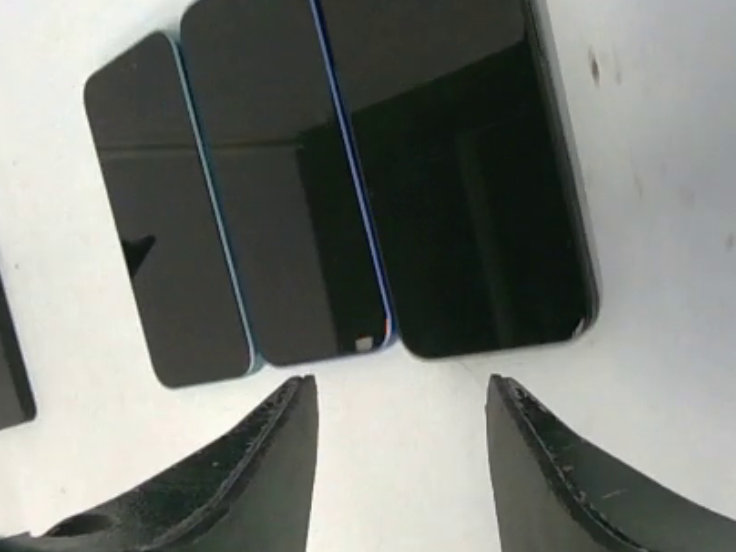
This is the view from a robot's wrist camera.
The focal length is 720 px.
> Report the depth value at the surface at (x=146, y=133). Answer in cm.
approximately 30.6 cm
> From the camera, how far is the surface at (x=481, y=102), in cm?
approximately 21.0 cm
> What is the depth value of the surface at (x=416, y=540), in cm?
approximately 25.5 cm
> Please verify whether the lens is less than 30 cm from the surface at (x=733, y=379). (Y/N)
Y
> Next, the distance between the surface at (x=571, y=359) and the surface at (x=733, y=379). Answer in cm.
approximately 4.5 cm
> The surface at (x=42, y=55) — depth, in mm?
approximately 361 mm
